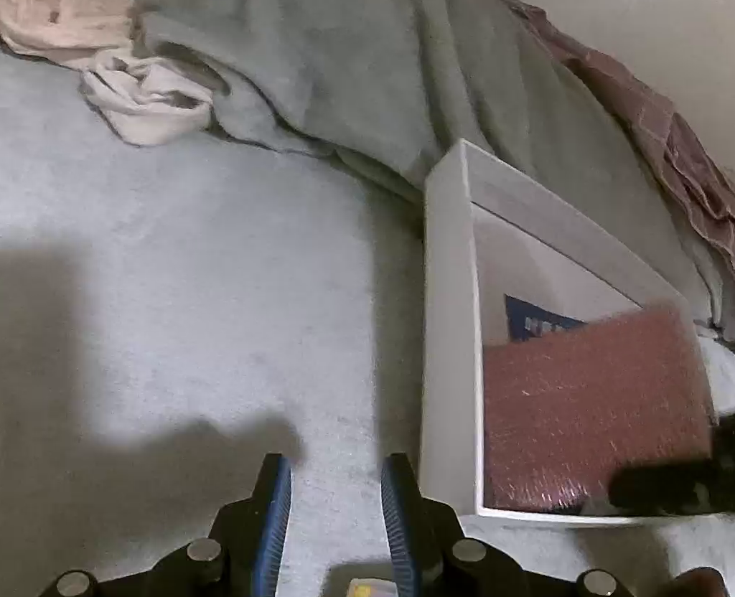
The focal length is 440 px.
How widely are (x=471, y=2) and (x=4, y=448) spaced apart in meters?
0.33

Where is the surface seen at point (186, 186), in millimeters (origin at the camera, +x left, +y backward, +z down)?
(94, -216, -62)

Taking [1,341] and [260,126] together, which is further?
[260,126]

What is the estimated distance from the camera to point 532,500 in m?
0.15

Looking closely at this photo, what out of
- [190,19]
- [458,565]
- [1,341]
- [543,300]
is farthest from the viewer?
[543,300]

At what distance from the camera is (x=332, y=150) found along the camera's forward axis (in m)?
0.28

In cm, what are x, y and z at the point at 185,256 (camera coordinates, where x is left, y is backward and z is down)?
(8.3, -19.0, -2.1)

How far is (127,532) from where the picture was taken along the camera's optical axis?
115mm

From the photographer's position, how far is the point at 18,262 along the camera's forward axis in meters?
0.15

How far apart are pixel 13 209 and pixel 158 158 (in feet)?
0.28

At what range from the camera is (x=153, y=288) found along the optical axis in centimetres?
17.3

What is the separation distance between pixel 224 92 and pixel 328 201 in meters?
0.09

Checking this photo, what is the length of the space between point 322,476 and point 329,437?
0.02 m

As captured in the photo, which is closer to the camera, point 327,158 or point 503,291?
point 503,291

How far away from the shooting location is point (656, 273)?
0.31 metres

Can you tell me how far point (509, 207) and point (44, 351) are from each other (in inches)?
10.52

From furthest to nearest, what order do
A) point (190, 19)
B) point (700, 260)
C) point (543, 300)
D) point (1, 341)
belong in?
point (700, 260)
point (543, 300)
point (190, 19)
point (1, 341)

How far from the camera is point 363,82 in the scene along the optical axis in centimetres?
23.1

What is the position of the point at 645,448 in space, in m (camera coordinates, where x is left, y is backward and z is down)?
(-0.106, -0.135, 0.052)

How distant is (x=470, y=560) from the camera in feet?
0.23

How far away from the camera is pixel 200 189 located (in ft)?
0.72

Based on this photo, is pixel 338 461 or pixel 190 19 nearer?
pixel 338 461

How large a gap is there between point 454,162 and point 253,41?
0.13m
